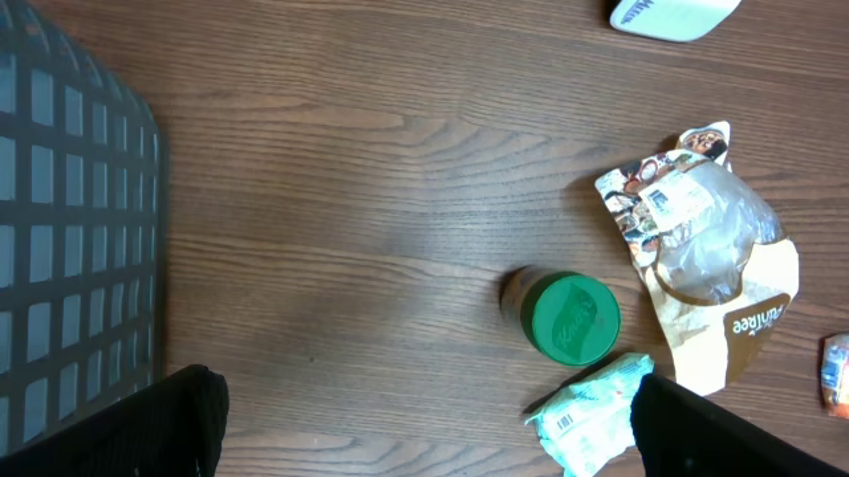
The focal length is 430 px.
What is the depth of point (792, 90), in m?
0.403
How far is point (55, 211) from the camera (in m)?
0.201
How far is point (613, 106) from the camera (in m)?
0.388
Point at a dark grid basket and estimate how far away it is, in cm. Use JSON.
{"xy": [84, 154], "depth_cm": 22.2}
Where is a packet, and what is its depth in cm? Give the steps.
Position in the image: (714, 257)
Endpoints: (667, 151), (754, 357)
Size in the image = √((754 − 667)² + (357 − 151)²) = 224 px
Physical size ≈ 18.7 cm
Distance from the camera = focal length × physical size / size in the image = 430 × 18.7 / 224 = 35.9 cm
